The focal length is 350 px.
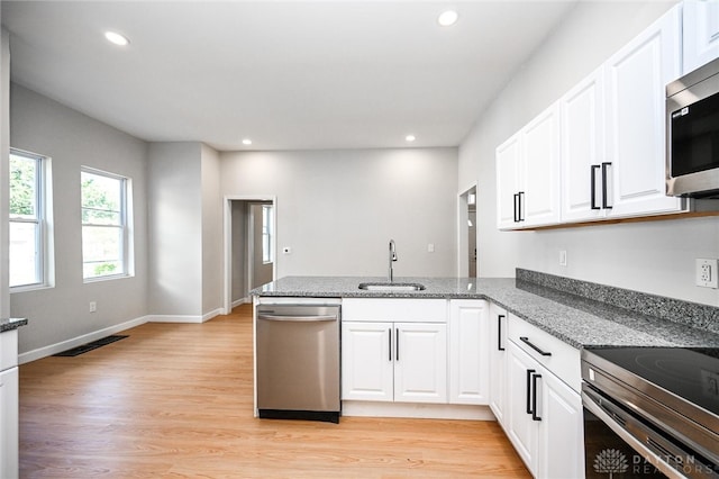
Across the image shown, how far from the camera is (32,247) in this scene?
376 cm

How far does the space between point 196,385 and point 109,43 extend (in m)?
2.92

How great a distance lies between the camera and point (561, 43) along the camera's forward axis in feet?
7.94

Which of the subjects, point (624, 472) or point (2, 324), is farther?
point (2, 324)

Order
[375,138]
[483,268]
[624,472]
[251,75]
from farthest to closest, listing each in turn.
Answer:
[375,138], [483,268], [251,75], [624,472]

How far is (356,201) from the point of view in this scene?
588cm

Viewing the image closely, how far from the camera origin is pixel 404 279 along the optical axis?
10.2 feet

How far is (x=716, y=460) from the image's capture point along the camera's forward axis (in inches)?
28.4

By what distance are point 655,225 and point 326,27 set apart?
2372 mm

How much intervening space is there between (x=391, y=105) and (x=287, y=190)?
2.64 meters

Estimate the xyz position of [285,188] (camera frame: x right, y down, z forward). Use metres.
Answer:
(-1.27, -0.88, 5.95)

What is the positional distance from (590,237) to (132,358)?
14.6ft

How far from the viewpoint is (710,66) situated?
0.98 metres

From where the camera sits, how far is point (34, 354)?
12.1ft

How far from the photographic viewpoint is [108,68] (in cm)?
314

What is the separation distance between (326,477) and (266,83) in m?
3.33

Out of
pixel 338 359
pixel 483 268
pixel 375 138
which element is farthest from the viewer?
pixel 375 138

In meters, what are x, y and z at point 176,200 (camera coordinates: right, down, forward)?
(-2.89, -0.61, 5.48)

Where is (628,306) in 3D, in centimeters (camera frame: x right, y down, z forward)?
(136, 34, 175)

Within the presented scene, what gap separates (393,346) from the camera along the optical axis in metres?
2.37

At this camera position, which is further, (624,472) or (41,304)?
(41,304)

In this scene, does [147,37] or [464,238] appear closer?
[147,37]

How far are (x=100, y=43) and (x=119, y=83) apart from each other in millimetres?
796
